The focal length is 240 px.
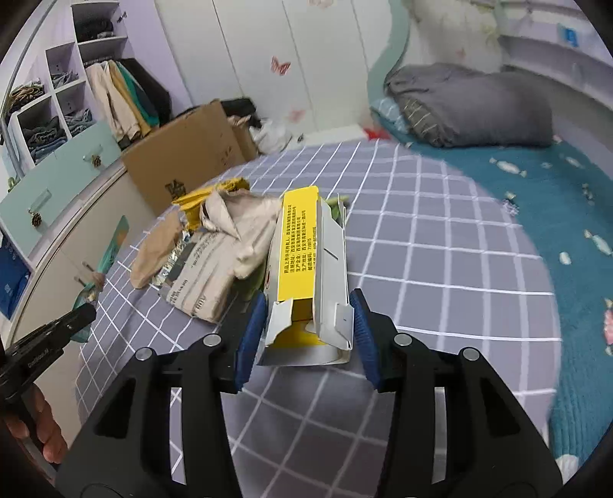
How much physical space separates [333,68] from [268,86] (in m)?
0.410

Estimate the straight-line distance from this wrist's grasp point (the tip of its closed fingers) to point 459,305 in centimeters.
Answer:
10.5

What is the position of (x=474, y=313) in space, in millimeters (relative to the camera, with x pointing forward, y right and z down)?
(127, 115, 53)

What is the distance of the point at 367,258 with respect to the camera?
19.2 cm

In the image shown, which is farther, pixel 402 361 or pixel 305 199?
pixel 305 199

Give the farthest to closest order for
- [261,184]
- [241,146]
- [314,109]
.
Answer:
[314,109], [241,146], [261,184]

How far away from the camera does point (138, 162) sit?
79.5cm

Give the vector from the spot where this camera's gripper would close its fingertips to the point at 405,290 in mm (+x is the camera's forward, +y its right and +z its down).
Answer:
(30, 70, 3)

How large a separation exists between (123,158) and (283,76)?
1008mm

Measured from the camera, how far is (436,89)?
2.530 feet

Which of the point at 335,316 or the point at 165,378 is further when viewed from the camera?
the point at 335,316

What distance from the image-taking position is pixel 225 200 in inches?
8.84

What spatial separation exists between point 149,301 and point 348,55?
1.506 metres

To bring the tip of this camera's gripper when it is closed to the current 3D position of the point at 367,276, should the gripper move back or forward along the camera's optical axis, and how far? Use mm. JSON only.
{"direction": "forward", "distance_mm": 50}

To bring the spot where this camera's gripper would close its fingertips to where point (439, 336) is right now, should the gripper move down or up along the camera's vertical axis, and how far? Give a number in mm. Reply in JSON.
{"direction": "down", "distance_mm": 28}

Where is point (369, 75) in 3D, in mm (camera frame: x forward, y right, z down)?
(1163, 376, -979)

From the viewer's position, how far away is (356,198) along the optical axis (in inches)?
10.10

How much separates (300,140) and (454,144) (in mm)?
905

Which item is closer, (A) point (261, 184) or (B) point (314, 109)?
(A) point (261, 184)

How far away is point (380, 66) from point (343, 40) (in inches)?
10.92

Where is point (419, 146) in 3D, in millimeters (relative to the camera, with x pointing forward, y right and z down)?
(887, 478, -385)

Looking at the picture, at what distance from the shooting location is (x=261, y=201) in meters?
0.219

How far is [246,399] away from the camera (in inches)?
5.00

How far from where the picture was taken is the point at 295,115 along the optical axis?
1.364 meters

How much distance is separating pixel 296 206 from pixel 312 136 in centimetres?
138.1

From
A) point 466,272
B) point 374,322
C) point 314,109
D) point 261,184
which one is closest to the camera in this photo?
point 374,322

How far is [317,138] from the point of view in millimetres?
1315
